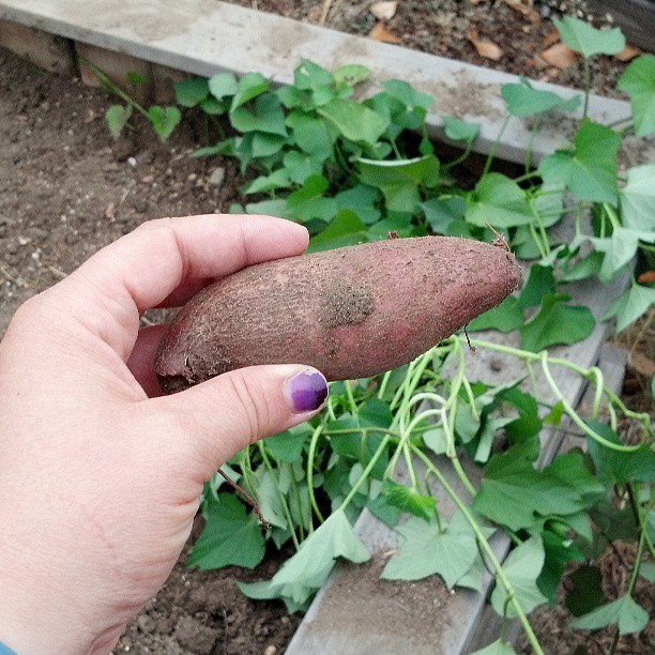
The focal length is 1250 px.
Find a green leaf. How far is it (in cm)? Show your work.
Position in the image: (524, 490)
Edges: (481, 484), (590, 501)
Apparent size = sqrt((590 - 481)^2 + (501 - 484)^2) = 110 px
True size: about 9.7 cm
Depth = focal length * true size / apparent size = 1250 * 9.7 / 110 = 110.2 cm
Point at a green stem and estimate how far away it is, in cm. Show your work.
Position in the image: (577, 416)
Edges: (542, 353), (620, 452)
Apparent size = sqrt((620 - 542)^2 + (452 - 353)^2) = 126 px
True size: about 11.3 cm
Depth = focal length * true size / apparent size = 1250 * 11.3 / 126 = 112.1 cm
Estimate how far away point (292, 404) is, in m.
0.885
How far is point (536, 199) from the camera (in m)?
1.330
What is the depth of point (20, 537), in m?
0.823
